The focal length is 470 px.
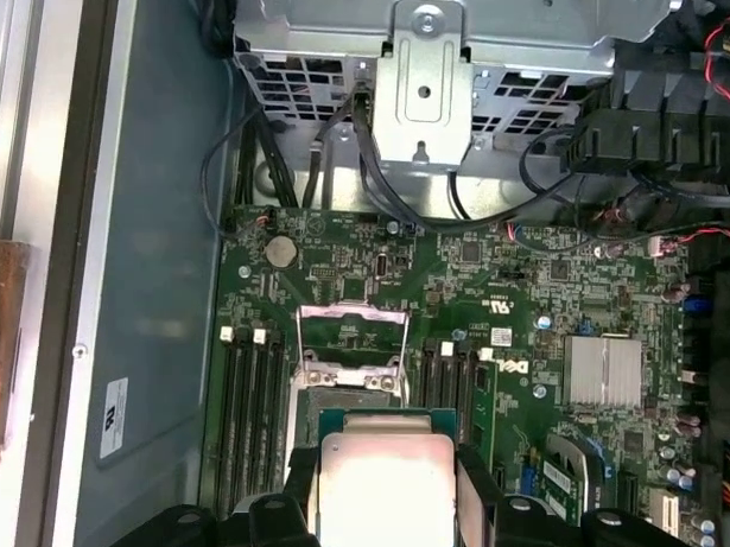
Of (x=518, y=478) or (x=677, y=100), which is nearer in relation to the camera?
(x=677, y=100)

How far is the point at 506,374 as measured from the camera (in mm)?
301

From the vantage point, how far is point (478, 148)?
32.8cm

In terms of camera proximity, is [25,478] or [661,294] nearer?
[25,478]

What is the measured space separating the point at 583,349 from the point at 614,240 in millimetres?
73

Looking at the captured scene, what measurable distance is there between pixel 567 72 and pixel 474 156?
95 mm

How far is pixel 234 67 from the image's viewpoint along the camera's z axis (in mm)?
308

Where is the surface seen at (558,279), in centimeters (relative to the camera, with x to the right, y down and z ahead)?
(12.5, 0.4, 30.6)

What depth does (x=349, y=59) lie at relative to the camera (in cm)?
24.1

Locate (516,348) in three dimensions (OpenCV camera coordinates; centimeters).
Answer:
(9.7, 4.8, 30.2)

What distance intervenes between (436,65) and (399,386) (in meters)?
0.186

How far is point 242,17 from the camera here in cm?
23.7

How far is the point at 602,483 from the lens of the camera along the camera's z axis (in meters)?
0.229

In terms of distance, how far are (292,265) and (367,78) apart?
0.122m

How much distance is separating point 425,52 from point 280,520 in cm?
21.6

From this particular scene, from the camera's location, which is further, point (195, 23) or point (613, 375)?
point (613, 375)

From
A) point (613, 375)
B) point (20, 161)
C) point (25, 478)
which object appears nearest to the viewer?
point (25, 478)

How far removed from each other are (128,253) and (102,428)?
0.070 m

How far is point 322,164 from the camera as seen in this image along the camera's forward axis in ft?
1.078

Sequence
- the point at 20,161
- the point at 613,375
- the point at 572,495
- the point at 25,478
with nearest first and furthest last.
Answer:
the point at 25,478 → the point at 572,495 → the point at 613,375 → the point at 20,161

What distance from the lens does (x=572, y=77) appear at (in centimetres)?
24.2

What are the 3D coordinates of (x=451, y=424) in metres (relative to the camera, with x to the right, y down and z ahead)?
(0.029, 0.050, 0.156)

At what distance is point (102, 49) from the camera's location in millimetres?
162
